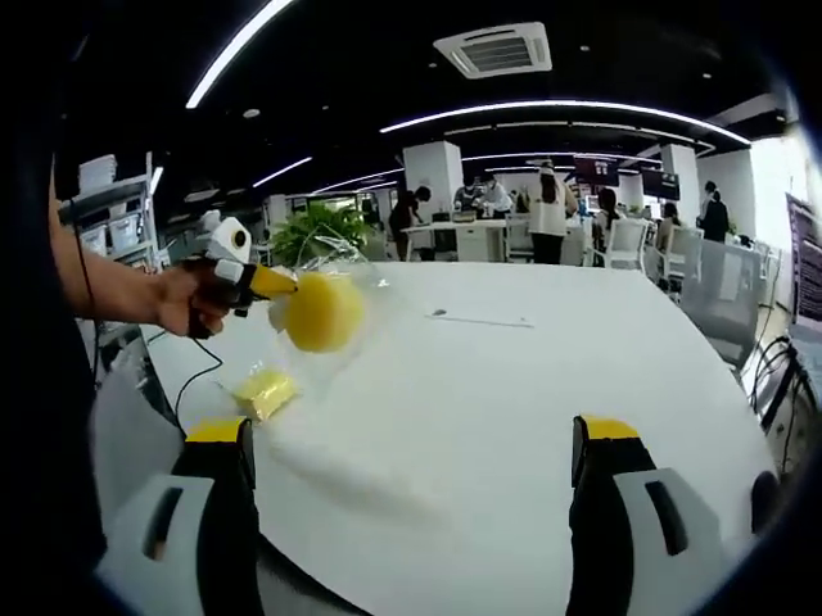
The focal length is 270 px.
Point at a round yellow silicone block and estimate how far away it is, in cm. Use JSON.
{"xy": [324, 313], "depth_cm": 24.2}
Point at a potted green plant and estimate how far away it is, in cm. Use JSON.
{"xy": [296, 244], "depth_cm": 83.0}
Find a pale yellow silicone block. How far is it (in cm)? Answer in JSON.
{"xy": [266, 390], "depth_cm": 36.5}
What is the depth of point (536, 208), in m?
2.26
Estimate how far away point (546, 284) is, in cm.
85.2
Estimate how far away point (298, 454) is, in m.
0.28
